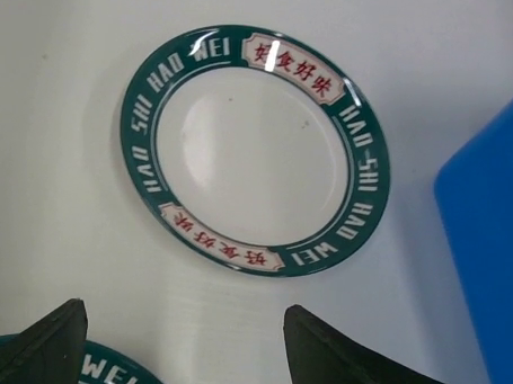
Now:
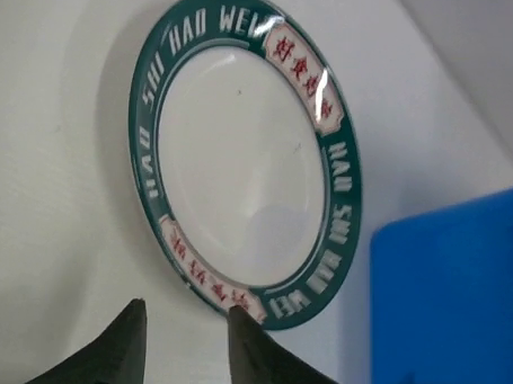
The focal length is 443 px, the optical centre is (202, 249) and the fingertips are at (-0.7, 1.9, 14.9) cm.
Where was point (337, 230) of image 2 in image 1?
[365, 182]
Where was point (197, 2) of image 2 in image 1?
[168, 50]
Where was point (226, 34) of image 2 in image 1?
[203, 62]
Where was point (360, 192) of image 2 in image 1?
[384, 142]
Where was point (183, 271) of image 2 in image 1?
[187, 240]
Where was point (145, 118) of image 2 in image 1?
[138, 140]
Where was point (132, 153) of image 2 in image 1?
[127, 166]
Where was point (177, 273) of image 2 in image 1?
[180, 240]
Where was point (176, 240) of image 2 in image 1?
[181, 219]
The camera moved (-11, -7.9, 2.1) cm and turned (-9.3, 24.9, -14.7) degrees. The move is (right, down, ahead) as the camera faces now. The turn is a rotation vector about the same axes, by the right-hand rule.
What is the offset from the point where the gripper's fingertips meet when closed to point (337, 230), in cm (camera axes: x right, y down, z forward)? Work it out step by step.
In image 1: (365, 182)
Lens distortion: small
With the camera's turn undone = (365, 182) rotated by (9.3, -24.9, 14.7) degrees = (189, 131)
Parallax in x = 189 - 337 = -148 px
Pixels from centre = 189 - 202 = -13 px
Depth = (focal length × move right - pixels from centre × move ahead) / parallax = (443 × (-11) - (-13) × 2.1) / (-148) = (-4873 - (-27.3)) / (-148) = -4845.7 / (-148) = 32.7 cm
Right of the camera = (x - centre x) × depth / focal length = (337 - 202) × 32.7 / 443 = 10.0 cm
Down from the camera = (y - centre y) × depth / focal length = (230 - 249) × 32.7 / 443 = -1.4 cm
Offset = (right, down, depth) - fingertips = (10.0, -1.4, 32.7) - (-0.7, 1.9, 14.9) = (10.7, -3.3, 17.8) cm
Between the fingers? no
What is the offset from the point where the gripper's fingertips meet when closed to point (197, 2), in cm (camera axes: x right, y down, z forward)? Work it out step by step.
In image 1: (168, 50)
Lens distortion: small
With the camera's turn undone = (168, 50) rotated by (9.3, -24.9, 14.7) degrees = (20, -106)
Parallax in x = 20 - 197 = -177 px
Pixels from centre = 20 - 202 = -182 px
Depth = (focal length × move right - pixels from centre × move ahead) / parallax = (443 × (-11) - (-182) × 2.1) / (-177) = (-4873 - (-382.2)) / (-177) = -4490.8 / (-177) = 25.4 cm
Right of the camera = (x - centre x) × depth / focal length = (197 - 202) × 25.4 / 443 = -0.3 cm
Down from the camera = (y - centre y) × depth / focal length = (2 - 249) × 25.4 / 443 = -14.2 cm
Offset = (right, down, depth) - fingertips = (-0.3, -14.2, 25.4) - (-0.7, 1.9, 14.9) = (0.4, -16.1, 10.5) cm
Between the fingers? no
